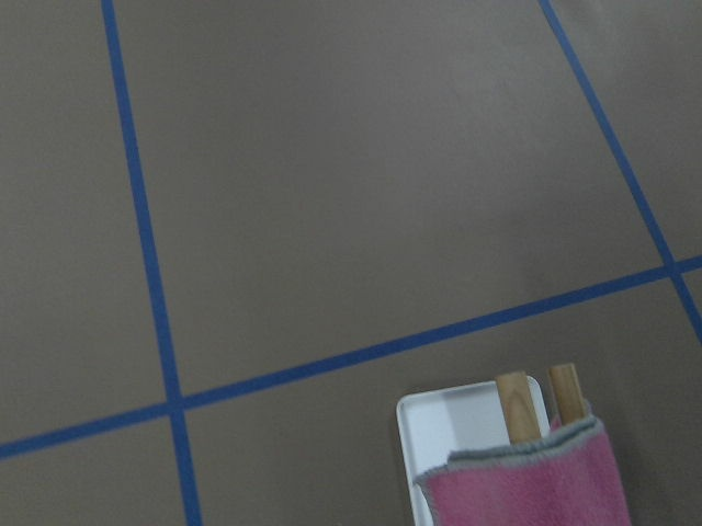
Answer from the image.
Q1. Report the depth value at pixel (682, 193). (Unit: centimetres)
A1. 42

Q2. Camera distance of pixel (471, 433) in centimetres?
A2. 34

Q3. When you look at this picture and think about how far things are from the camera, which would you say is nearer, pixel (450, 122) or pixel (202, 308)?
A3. pixel (202, 308)

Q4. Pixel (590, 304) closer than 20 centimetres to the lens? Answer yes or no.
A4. no

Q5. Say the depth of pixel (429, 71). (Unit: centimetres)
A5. 42

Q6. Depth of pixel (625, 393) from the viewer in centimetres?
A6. 37

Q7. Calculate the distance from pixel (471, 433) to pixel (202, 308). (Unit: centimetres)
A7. 20

